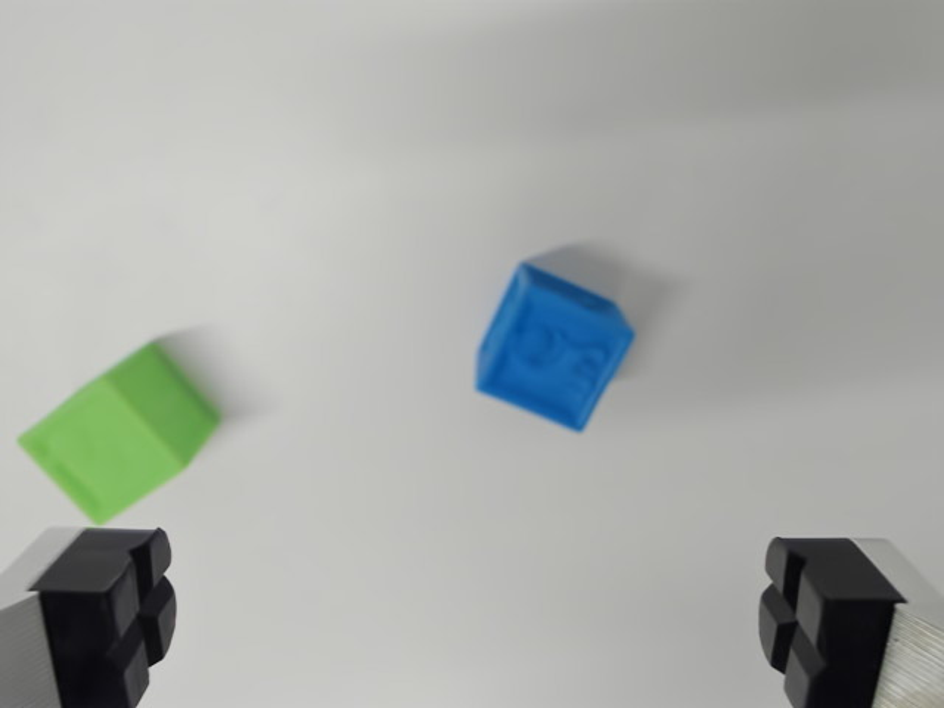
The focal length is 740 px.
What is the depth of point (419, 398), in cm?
38.8
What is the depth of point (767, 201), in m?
0.36
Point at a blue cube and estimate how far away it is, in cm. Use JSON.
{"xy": [553, 347], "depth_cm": 32.9}
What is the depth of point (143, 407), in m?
0.34
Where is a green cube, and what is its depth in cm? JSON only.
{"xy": [121, 431], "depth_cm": 33.9}
